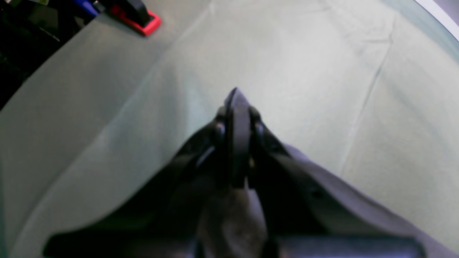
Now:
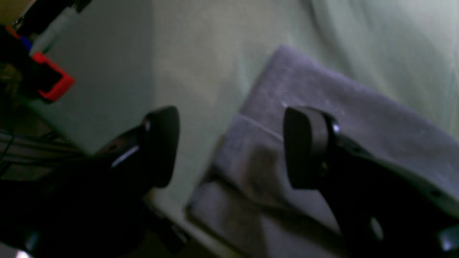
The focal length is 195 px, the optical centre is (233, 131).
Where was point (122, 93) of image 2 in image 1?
out of view
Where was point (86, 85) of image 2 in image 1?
out of view
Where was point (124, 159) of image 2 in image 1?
on the gripper
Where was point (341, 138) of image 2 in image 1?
on the gripper
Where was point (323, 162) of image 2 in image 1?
on the gripper
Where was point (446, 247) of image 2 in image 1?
on the gripper
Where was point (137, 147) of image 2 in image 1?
on the gripper
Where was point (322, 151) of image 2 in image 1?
on the gripper
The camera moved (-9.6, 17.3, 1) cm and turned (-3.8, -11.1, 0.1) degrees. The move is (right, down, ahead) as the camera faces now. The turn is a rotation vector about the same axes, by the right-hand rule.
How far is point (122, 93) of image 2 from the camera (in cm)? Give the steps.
Same point in image 1: out of view, so can't triangulate
Depth by eye ≈ 17.7 cm
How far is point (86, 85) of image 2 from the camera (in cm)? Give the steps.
Same point in image 1: out of view, so can't triangulate
Depth by eye ≈ 18.1 cm
